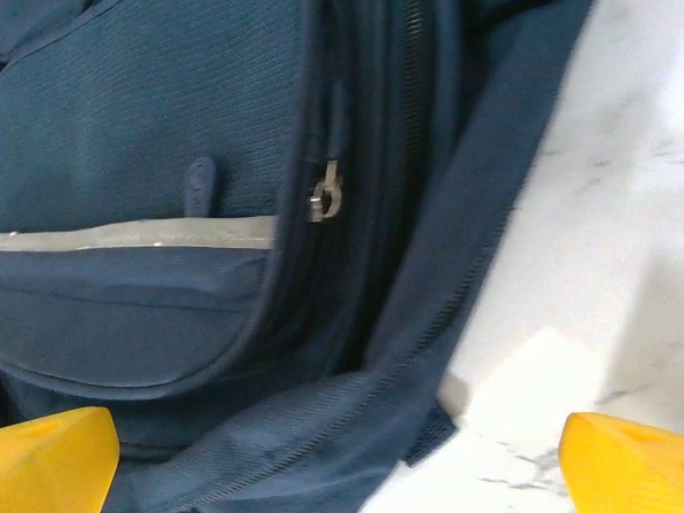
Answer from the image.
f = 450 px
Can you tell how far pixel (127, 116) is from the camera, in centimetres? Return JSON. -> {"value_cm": 17.1}
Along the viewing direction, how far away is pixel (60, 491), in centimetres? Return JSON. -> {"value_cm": 7.6}
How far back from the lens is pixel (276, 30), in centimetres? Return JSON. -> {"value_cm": 13.3}
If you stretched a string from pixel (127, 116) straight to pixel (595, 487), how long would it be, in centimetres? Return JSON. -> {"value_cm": 18.3}
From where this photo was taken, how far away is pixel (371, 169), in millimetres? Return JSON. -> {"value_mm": 132}
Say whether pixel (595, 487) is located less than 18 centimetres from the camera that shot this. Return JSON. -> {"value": true}
